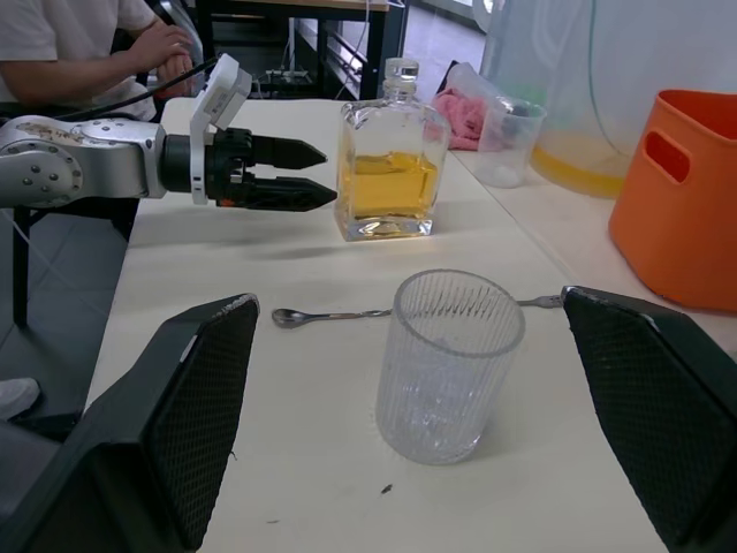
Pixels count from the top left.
Could you estimate how far the surface at 399,385 is from the camera?

~24.5 centimeters

camera to the person at 81,46 distance pls

~94.3 centimeters

Could you tell me how far apart the surface at 130,315 and the person at 81,46 really are?

~90.7 centimeters

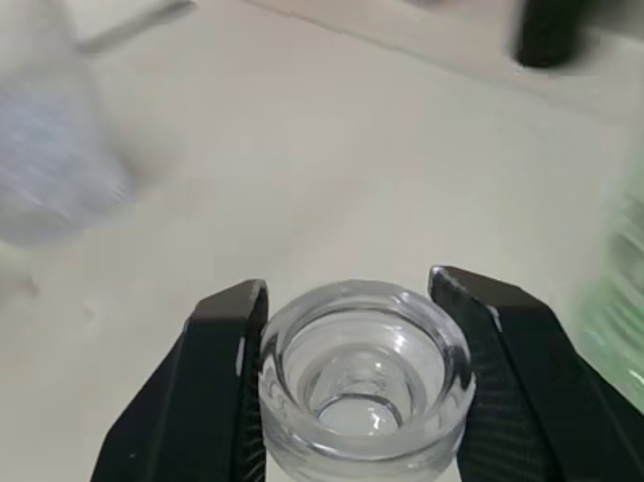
Could you estimate how far the surface at 478,71 is from the camera?

~33.5 centimeters

camera to the surface at 631,199 distance pls

~17.3 centimeters

Could you tell me how far apart the surface at 636,181 and the surface at 375,365 really are?

~11.4 centimeters

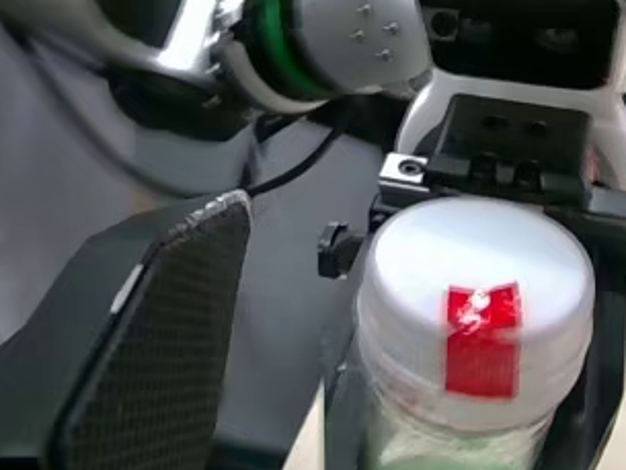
Could you estimate how far the surface at 337,239 is from the camera?

~23.0 centimeters

camera to the surface at 583,183 distance pls

~17.9 centimeters

Could you tell me how far apart the surface at 583,183 and the surface at 296,68 really are?

~18.1 centimeters

